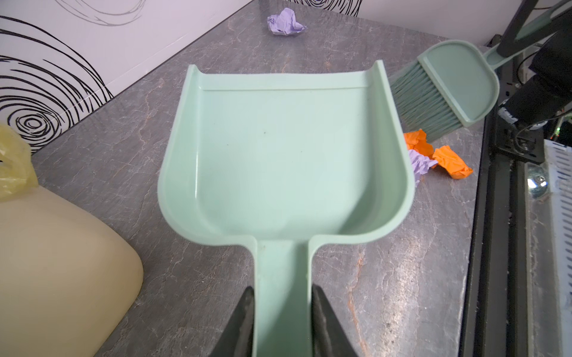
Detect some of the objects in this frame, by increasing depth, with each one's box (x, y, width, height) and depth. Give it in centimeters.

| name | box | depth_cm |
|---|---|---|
| orange crumpled paper | [433, 145, 40, 34] | 31.2 |
| purple crumpled paper | [408, 149, 30, 38] | 31.3 |
| orange crumpled paper | [404, 129, 30, 29] | 32.5 |
| purple crumpled paper | [267, 8, 40, 28] | 53.8 |

